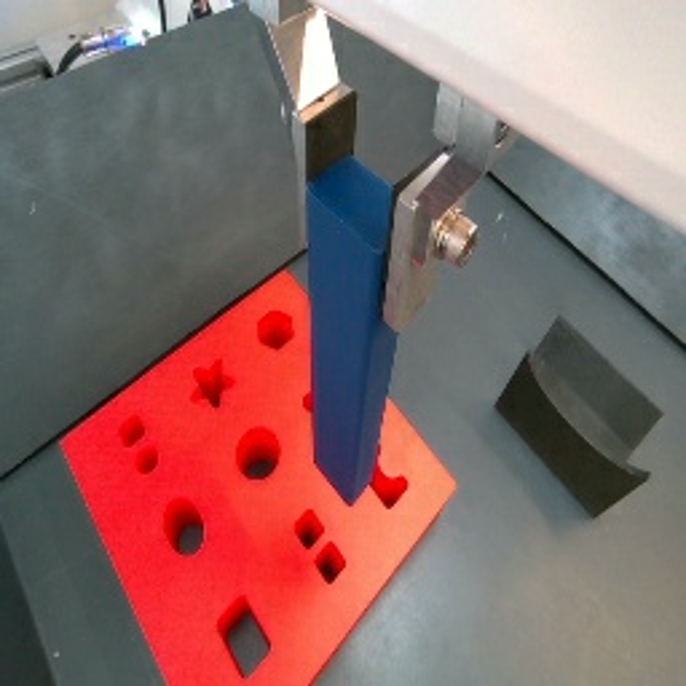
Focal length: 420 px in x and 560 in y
How much distance separates the camera from the surface at (194,403)? Give it in centimeters. Digits only.
Answer:
35.6
How much distance separates the camera from the surface at (373,290)? Give it in centimeters. Digits only.
Answer:
13.5
How much distance separates the camera from the surface at (28,470)? Give it in centimeters. Digits only.
Answer:
36.9
How much distance separates the camera from the surface at (400,590)? Give it in centimeters. Digits only.
Answer:
35.0
How much distance separates the camera from the surface at (167,304)? Give it in centimeters. Digits only.
Answer:
42.2
How much distance separates the camera from the surface at (33,529)? Give it in centimeters. Digits only.
Answer:
34.8
Find the distance between the surface at (598,81) and the camera. Give it in centimeters. Digits only.
Answer:
6.1
Not the pixel distance, the real one: how far is the surface at (598,81) from the surface at (28,470)? Give it in centimeters. Digits only.
Answer:
45.2
